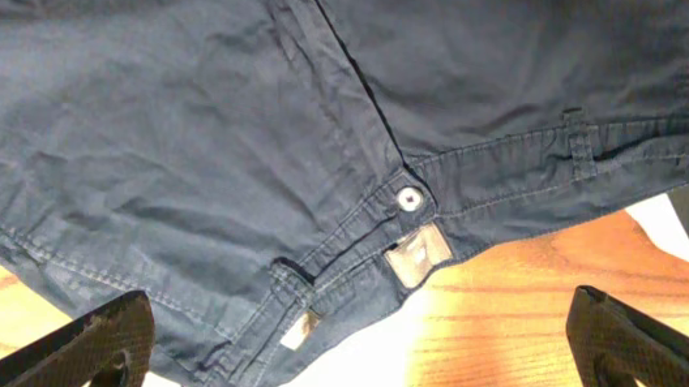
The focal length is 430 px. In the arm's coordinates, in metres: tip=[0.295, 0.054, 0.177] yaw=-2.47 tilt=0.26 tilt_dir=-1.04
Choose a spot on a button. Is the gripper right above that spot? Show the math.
Button: at (410, 198)
Going straight down, the gripper lands at: (347, 171)
Offset right in the image ≈ 0.043 m
Offset up in the image ≈ -0.019 m
Image right, in the arm's axes = (cos(yaw), sin(yaw)) = (cos(-2.47), sin(-2.47)) = (-0.783, -0.622)
Image up, in the arm's axes = (-sin(yaw), cos(yaw)) = (0.622, -0.783)
Move = offset right × image right + offset up × image up = 0.043 × (-0.783, -0.622) + (-0.019) × (0.622, -0.783) = (-0.045, -0.012) m
Target = tip + move = (0.295, 0.054) + (-0.045, -0.012) = (0.250, 0.042) m
Length of the move = √((-0.045)² + (-0.012)²) = 0.047 m
Lined up (within 0.02 m)? 0.047 ≥ 0.02, so no
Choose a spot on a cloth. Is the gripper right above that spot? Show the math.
Cloth: at (245, 107)
Going straight down, the gripper lands at: (347, 171)
Offset right in the image ≈ -0.065 m
Offset up in the image ≈ 0.042 m
Image right, in the arm's axes = (cos(yaw), sin(yaw)) = (cos(-2.47), sin(-2.47)) = (-0.783, -0.622)
Image up, in the arm's axes = (-sin(yaw), cos(yaw)) = (0.622, -0.783)
Move = offset right × image right + offset up × image up = -0.065 × (-0.783, -0.622) + 0.042 × (0.622, -0.783) = (0.077, 0.008) m
Target = tip + move = (0.295, 0.054) + (0.077, 0.008) = (0.372, 0.062) m
Length of the move = √(0.077² + 0.008²) = 0.077 m
Lined up (within 0.02 m)? 0.077 ≥ 0.02, so no
